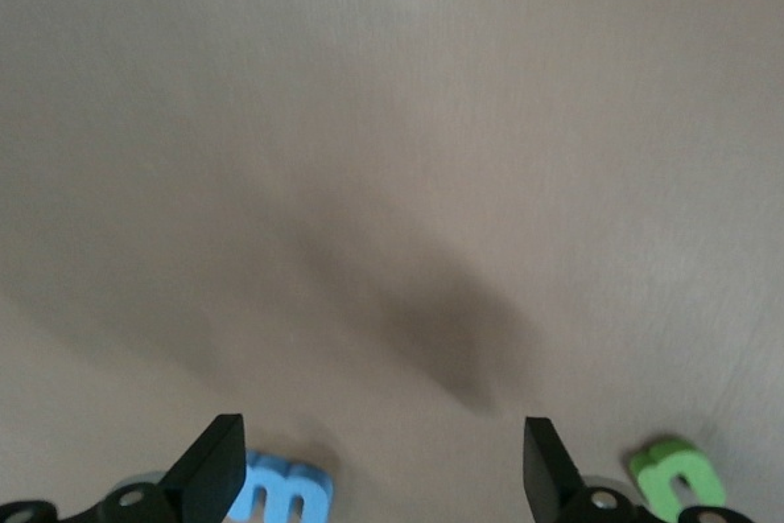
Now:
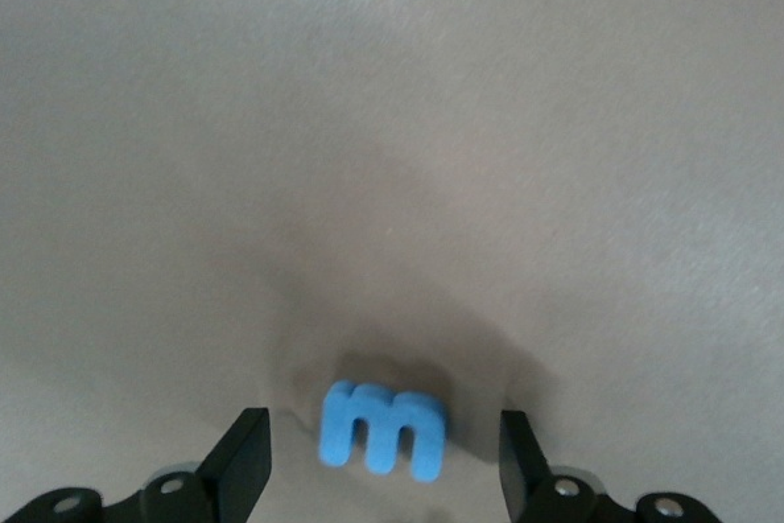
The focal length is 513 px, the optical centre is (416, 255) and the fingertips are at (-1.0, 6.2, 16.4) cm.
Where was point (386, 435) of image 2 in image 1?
[280, 502]
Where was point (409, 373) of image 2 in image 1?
[304, 451]
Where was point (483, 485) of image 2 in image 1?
out of view
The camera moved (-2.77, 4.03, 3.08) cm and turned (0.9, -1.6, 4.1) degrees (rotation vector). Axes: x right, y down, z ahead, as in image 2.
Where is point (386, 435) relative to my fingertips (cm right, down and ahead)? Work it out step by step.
Same point in image 1: (280, 502)
Lens distortion: small
With the camera's turn undone = (280, 502) rotated by (-0.9, 1.6, -4.1) degrees = (312, 519)
Shift in y = 519 - 435 = 84 px
Pixels from centre = 519 - 255 = 264 px
Depth = (focal length * move down - pixels from centre * move ahead) / shift = (513 * 4.03 - 264 * 3.08) / 84 = (2067.39 - 813.12) / 84 = 1254.27 / 84 = 14.9 cm
Right of the camera = (x - centre x) * depth / focal length = (386 - 416) * 14.9 / 513 = -0.9 cm
Down from the camera = (y - centre y) * depth / focal length = (435 - 255) * 14.9 / 513 = 5.2 cm
From the fingertips = (right, down, depth) - fingertips = (-0.9, 5.2, 14.9) - (-1.0, 6.2, 16.4) = (0.1, -1.0, -1.5) cm
Between the fingers? maybe
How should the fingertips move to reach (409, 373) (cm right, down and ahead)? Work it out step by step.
Same point in image 1: (304, 451)
Lens distortion: small
With the camera's turn undone = (304, 451) rotated by (-0.9, 1.6, -4.1) degrees = (333, 466)
Shift in y = 466 - 373 = 93 px
Pixels from centre = 466 - 255 = 211 px
Depth = (focal length * move down - pixels from centre * move ahead) / shift = (513 * 4.03 - 211 * 3.08) / 93 = (2067.39 - 649.88) / 93 = 1417.51 / 93 = 15.2 cm
Right of the camera = (x - centre x) * depth / focal length = (409 - 416) * 15.2 / 513 = -0.2 cm
Down from the camera = (y - centre y) * depth / focal length = (373 - 255) * 15.2 / 513 = 3.5 cm
From the fingertips = (right, down, depth) - fingertips = (-0.2, 3.5, 15.2) - (-1.0, 6.2, 16.4) = (0.8, -2.7, -1.2) cm
Between the fingers? no
